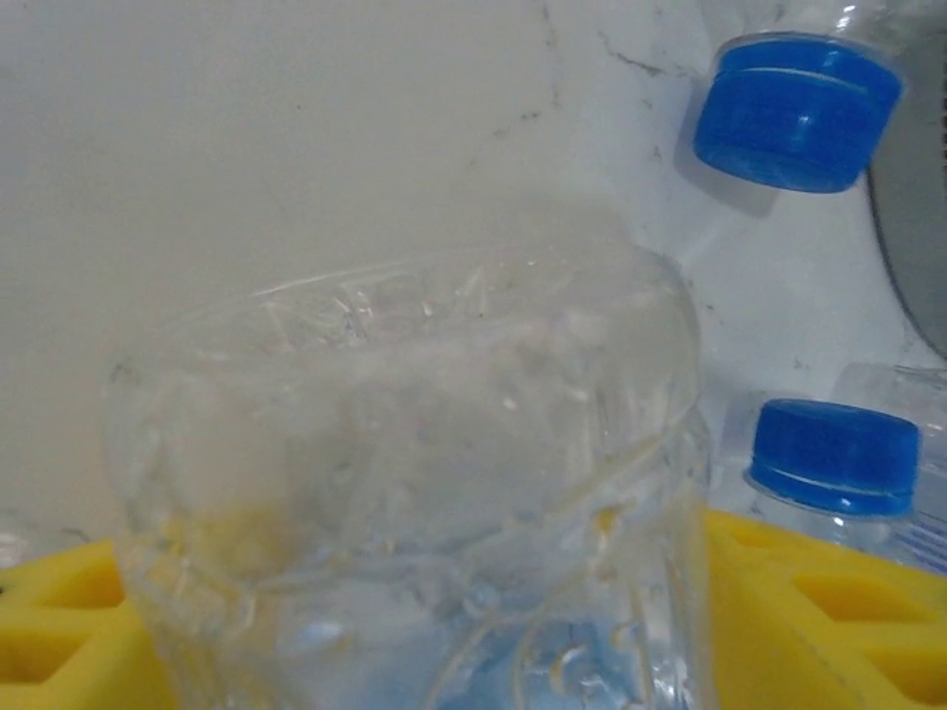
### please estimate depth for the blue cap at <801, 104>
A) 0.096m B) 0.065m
A

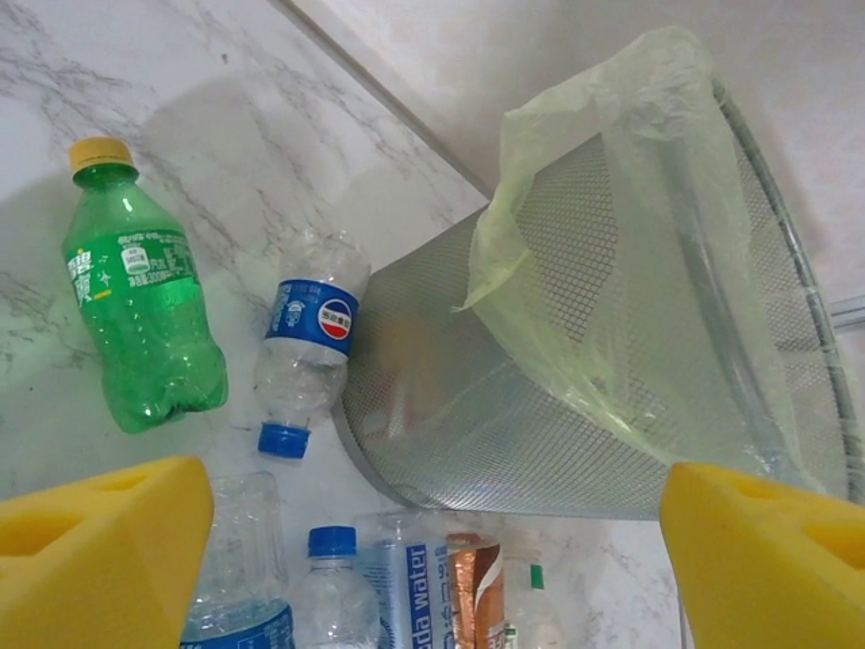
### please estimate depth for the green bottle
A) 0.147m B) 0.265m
B

